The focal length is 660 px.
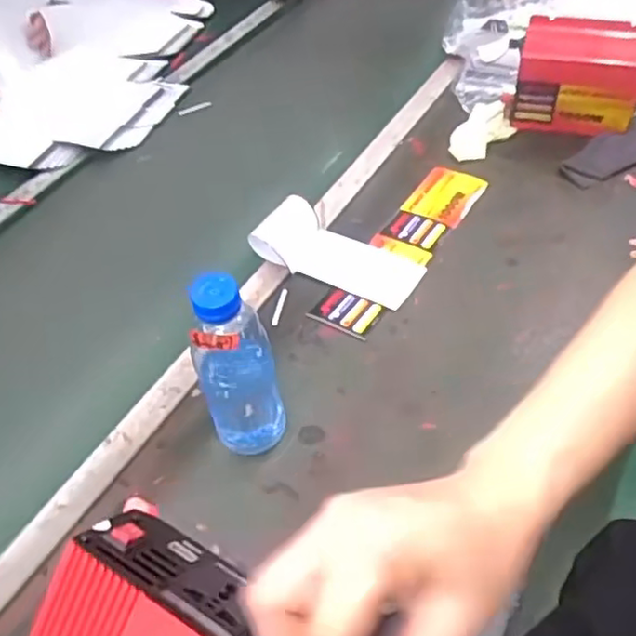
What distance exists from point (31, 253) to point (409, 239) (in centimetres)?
51.6

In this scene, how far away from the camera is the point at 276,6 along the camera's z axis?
1.314 metres

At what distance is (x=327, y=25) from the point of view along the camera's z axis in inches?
53.46

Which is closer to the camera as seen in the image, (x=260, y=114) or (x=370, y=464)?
(x=370, y=464)

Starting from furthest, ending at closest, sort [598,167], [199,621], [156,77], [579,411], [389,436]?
[156,77], [598,167], [389,436], [579,411], [199,621]

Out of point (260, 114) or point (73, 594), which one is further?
point (260, 114)

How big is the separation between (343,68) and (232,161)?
384 mm

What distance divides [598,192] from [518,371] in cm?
34.0

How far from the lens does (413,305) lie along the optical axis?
0.789 metres

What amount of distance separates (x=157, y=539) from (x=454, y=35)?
1042 mm

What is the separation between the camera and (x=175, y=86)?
1.126 meters

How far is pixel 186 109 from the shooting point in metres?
1.099

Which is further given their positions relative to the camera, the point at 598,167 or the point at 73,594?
the point at 598,167

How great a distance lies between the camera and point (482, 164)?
0.955 m

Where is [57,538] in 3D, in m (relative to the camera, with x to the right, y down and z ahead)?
(-0.243, 0.206, 0.617)

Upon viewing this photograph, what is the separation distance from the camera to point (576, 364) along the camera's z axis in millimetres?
334

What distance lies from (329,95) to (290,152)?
0.627ft

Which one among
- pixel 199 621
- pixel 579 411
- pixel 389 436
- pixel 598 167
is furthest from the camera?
pixel 598 167

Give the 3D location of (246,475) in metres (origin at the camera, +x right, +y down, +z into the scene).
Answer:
(-0.072, 0.159, 0.666)

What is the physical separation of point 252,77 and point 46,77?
34.7cm

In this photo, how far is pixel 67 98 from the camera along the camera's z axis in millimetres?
1101

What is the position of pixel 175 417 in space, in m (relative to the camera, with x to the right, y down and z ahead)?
(-0.150, 0.104, 0.697)

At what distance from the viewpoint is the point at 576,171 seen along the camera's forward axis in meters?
0.921
